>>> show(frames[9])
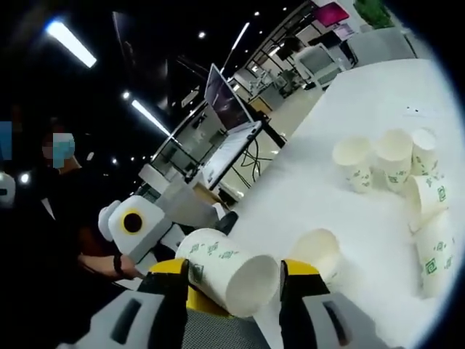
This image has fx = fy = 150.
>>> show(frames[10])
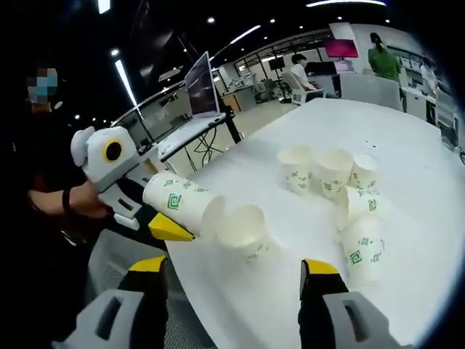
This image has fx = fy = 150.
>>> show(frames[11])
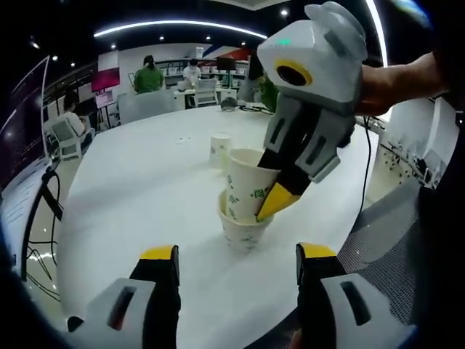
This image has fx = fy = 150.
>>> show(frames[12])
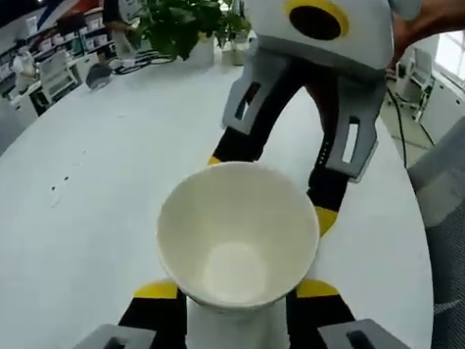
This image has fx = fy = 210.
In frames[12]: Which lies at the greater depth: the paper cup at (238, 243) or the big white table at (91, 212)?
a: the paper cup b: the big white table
b
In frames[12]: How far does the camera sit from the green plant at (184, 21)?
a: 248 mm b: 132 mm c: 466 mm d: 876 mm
c
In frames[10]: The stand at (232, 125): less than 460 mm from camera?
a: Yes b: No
b
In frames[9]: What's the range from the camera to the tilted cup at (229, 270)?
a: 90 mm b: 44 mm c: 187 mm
a
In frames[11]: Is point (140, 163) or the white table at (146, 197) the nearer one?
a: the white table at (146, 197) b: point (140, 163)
a
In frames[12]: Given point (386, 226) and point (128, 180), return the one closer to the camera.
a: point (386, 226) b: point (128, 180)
a
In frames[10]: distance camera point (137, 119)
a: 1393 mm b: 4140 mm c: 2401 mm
b
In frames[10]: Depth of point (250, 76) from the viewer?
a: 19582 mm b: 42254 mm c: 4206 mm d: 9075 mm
c
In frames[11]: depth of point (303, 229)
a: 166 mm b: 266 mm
b
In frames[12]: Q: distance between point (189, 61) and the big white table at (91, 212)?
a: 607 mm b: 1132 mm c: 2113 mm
a
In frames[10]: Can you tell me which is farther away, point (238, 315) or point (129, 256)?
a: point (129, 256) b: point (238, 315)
a
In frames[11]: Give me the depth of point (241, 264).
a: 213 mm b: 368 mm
a
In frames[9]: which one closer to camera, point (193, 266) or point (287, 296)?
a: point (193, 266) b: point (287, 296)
b
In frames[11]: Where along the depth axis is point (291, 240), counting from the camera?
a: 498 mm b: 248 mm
b
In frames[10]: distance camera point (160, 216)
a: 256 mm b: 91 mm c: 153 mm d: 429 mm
c
